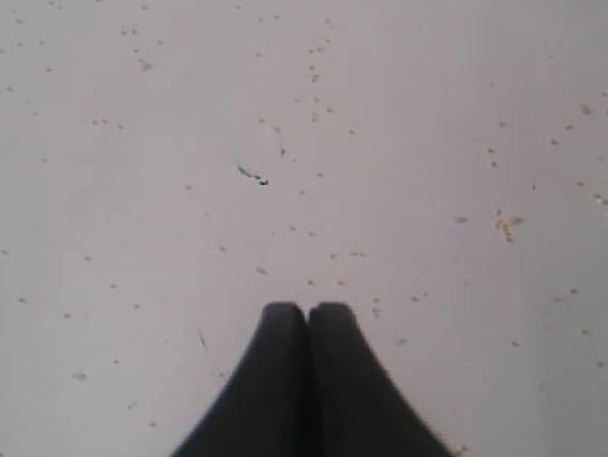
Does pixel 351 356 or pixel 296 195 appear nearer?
pixel 351 356

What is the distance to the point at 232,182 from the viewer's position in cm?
33.8

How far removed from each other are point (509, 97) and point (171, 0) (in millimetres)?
165

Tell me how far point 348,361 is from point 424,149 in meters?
0.245

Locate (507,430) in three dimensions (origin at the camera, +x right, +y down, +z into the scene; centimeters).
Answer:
(7.5, 7.4, 29.9)

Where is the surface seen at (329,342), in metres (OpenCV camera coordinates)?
(0.003, 0.015, 0.103)

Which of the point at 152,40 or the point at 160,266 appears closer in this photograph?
the point at 160,266

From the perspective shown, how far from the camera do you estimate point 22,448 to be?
0.315 m

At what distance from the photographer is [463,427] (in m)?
0.301

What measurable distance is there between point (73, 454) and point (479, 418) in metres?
0.156

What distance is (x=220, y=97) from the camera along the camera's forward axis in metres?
0.351

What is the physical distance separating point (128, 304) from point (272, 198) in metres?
0.074

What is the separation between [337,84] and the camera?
1.136 feet

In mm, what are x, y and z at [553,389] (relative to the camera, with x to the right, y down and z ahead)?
(93, 60, 302)

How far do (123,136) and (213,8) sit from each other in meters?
0.076

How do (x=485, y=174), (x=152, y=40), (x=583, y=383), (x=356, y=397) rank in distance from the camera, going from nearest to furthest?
(x=356, y=397) → (x=583, y=383) → (x=485, y=174) → (x=152, y=40)

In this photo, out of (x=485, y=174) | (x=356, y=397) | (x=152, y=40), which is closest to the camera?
(x=356, y=397)

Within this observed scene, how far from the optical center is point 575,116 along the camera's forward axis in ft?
1.084

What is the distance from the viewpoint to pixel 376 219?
327mm

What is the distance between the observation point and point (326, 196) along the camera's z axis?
33.2 centimetres

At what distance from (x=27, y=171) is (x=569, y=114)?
0.786 feet

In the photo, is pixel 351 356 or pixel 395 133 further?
pixel 395 133

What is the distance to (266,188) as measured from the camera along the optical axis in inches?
13.23
